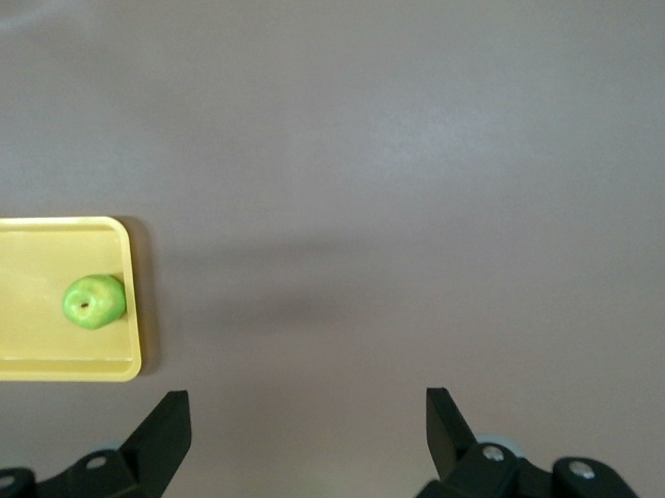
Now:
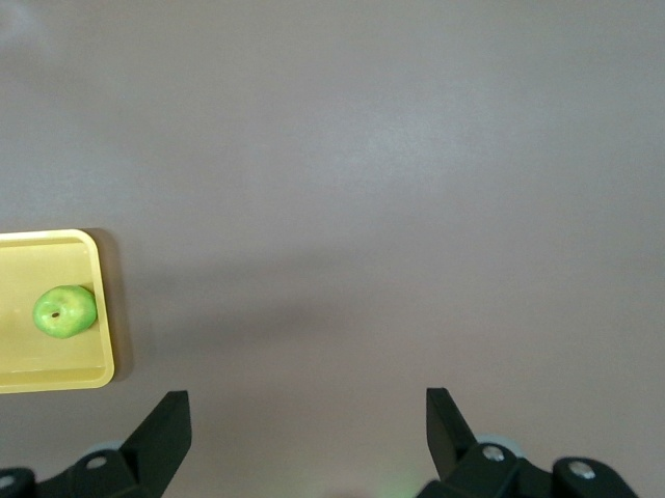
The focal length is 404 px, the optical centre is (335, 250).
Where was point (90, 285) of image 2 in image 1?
[120, 275]
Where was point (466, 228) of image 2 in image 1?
[522, 234]
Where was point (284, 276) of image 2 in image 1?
[322, 276]
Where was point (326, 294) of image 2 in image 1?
[366, 297]
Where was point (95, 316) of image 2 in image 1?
[124, 308]
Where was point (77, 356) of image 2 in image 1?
[104, 347]
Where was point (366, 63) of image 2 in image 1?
[424, 49]
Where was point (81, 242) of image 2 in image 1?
[112, 230]
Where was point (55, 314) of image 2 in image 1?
[84, 305]
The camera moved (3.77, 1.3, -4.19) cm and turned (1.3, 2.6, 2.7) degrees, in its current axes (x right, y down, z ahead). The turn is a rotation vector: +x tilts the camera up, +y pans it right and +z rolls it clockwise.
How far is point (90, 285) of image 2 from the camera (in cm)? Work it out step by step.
In image 1: (120, 275)
Lens distortion: small
Without the rotation = (120, 275) rotated by (-1.3, -2.6, -2.7) degrees = (97, 296)
Parallax in y = 296 − 285 = 11 px
Pixels from centre = 296 − 250 = 46 px
Depth = (focal length × move down − pixels from centre × move ahead) ÷ parallax = (404 × 1.3 − 46 × (-4.19)) ÷ 11 = (525.2 − (-192.74)) ÷ 11 = 717.94 ÷ 11 = 65.3 cm
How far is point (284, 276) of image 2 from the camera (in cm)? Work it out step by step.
In image 1: (322, 276)
Lens distortion: small
Without the rotation = (322, 276) rotated by (-1.3, -2.6, -2.7) degrees = (305, 286)
Parallax in x = 305 − 284 = 21 px
Pixels from centre = 305 − 335 = -30 px
Depth = (focal length × move right − pixels from centre × move ahead) ÷ parallax = (404 × 3.77 − (-30) × (-4.19)) ÷ 21 = (1523.08 − 125.7) ÷ 21 = 1397.38 ÷ 21 = 66.5 cm
